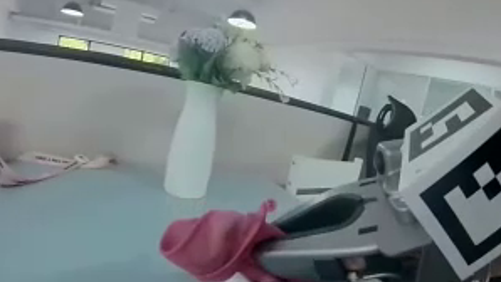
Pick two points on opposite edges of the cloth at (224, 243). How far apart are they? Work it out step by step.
Actual size ≈ 8.2 cm
Endpoints: (160, 246), (272, 242)
Size in pixels = √((272 - 160)² + (246 - 242)²) = 112 px
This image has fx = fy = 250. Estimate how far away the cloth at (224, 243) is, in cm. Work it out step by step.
Distance = focal length · actual size / size in pixels = 250 · 8.2 / 112 = 18.3 cm
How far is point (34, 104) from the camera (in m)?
0.443
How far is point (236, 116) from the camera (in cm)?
75.0
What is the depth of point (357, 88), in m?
4.404
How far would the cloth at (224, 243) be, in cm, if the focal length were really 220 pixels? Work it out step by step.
Distance = focal length · actual size / size in pixels = 220 · 8.2 / 112 = 16.1 cm
